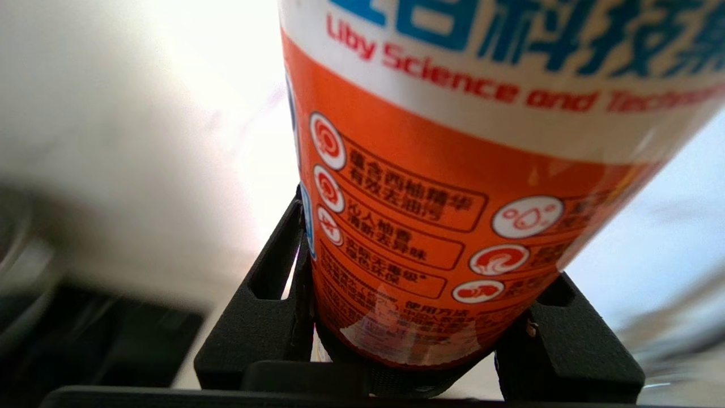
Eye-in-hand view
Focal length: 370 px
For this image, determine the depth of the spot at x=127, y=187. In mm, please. About 398 millimetres from the camera.
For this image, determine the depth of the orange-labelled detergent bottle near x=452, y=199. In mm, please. About 43 millimetres from the camera.
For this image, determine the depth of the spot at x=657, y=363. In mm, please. About 387 millimetres from the camera.
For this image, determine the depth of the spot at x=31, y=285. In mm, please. About 463 millimetres from the camera.
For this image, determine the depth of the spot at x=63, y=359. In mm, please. About 430 millimetres from the camera.
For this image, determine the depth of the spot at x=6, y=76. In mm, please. About 304 millimetres from the camera.
